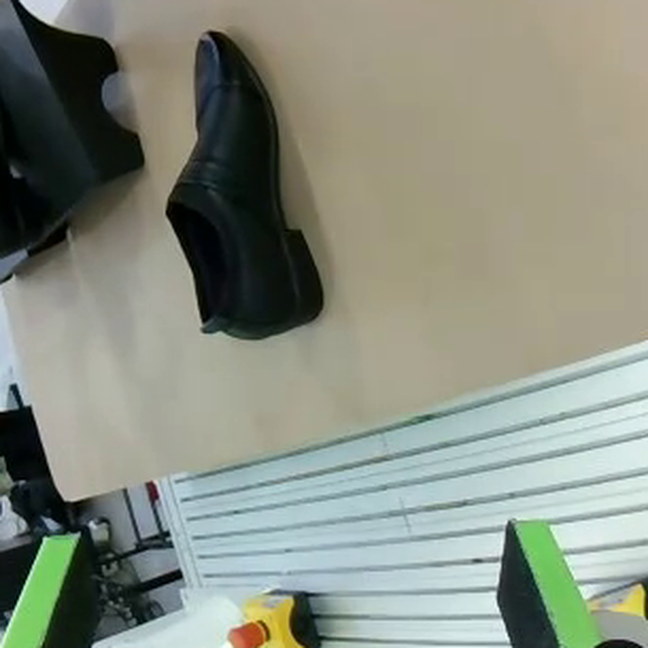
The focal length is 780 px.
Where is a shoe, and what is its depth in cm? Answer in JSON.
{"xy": [258, 287], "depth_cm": 59.1}
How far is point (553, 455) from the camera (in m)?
0.641
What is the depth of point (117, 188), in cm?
86.5
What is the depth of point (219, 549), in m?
1.092
